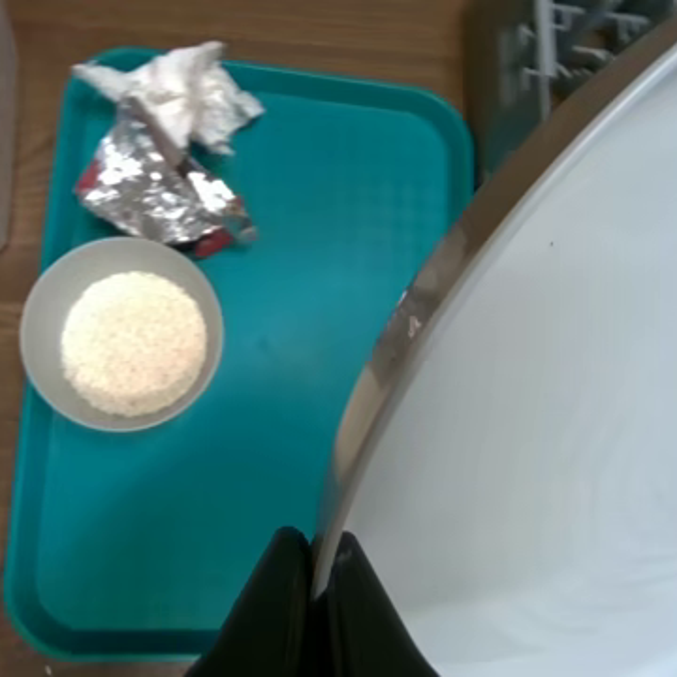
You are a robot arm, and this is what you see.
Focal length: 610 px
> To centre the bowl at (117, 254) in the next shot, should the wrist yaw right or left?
Left
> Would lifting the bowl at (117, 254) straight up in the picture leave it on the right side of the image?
No
